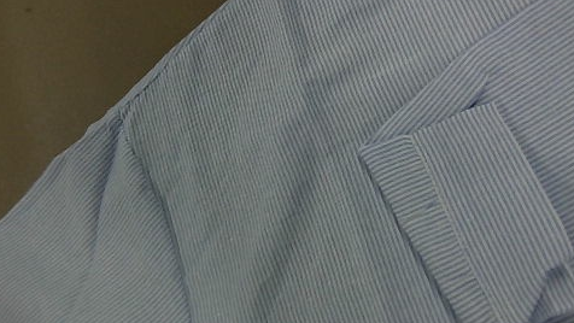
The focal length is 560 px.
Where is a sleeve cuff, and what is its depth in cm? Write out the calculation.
Pixel: (467, 198)
Edges: (430, 274), (551, 205)
Span in the image = sqrt((551 - 430)^2 + (274 - 205)^2) = 139 px
Physical span: about 6.4 cm
Distance = focal length * physical span / span in the image = 560 * 6.4 / 139 = 25.8 cm
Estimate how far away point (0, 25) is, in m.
0.40
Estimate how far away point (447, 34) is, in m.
0.29
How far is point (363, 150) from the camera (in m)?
0.29
